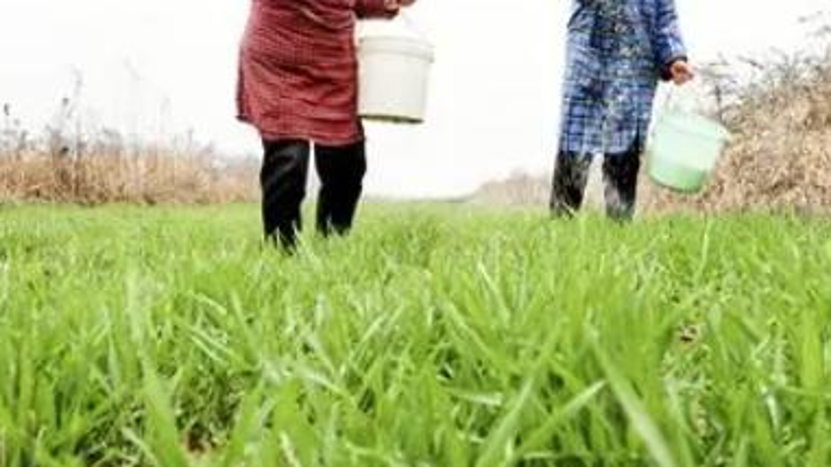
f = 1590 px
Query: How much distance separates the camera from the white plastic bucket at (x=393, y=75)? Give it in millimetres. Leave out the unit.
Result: 4980
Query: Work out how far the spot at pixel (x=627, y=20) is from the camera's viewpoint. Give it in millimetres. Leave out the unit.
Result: 5940
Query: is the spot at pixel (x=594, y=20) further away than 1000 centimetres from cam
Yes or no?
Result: No
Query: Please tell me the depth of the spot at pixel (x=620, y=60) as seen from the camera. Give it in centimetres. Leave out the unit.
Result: 598.3
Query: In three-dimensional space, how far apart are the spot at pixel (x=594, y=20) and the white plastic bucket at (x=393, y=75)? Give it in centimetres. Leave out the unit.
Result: 124.7
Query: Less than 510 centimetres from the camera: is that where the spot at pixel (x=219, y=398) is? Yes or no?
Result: Yes
